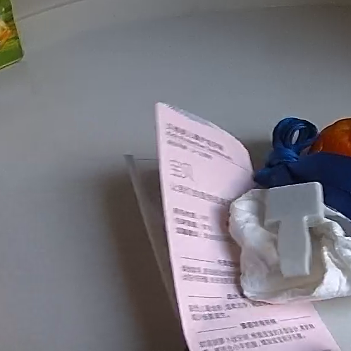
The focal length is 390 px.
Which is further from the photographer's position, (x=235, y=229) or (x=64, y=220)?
(x=64, y=220)

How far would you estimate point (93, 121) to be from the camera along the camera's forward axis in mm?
256

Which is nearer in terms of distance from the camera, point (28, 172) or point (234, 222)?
point (234, 222)

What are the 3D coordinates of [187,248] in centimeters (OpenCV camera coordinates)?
(0.4, 2.4, 12.6)

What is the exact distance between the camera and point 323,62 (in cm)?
26.6

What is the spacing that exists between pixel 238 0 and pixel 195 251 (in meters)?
0.329

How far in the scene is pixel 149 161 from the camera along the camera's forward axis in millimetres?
210

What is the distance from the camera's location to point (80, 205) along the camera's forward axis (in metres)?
0.197

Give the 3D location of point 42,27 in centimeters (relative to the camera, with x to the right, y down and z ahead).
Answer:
(-15.4, -16.5, 39.2)

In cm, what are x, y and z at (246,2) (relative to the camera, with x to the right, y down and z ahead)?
(6.3, -18.4, 37.7)

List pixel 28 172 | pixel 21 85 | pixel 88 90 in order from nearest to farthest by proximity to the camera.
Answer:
pixel 28 172 → pixel 88 90 → pixel 21 85

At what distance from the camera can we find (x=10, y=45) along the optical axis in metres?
0.382

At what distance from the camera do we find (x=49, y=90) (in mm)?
313

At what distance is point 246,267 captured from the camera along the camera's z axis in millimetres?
123

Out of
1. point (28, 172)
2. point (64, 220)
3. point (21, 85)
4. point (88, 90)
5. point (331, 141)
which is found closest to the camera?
point (331, 141)

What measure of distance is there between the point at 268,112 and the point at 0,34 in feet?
1.030

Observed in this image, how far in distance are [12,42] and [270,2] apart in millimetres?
274

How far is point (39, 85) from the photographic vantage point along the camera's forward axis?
0.328 metres

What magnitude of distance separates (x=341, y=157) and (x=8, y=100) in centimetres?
28.8

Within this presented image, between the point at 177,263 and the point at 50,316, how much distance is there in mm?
69

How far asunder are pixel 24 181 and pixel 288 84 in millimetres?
178

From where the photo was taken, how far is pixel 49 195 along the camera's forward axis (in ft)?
0.685

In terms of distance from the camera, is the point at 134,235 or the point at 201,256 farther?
the point at 134,235
